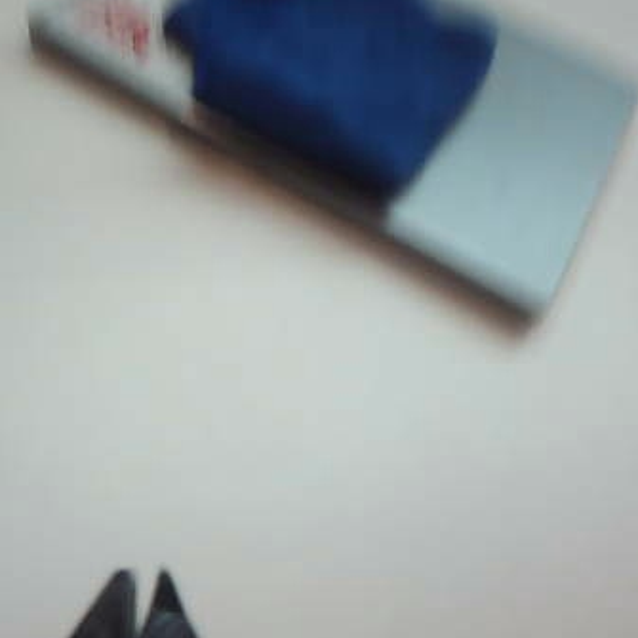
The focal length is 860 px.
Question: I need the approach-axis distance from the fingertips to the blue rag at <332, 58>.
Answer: 42.1 cm.

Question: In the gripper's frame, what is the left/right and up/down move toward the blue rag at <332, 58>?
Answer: 6.5 cm to the right, then 5.9 cm down.

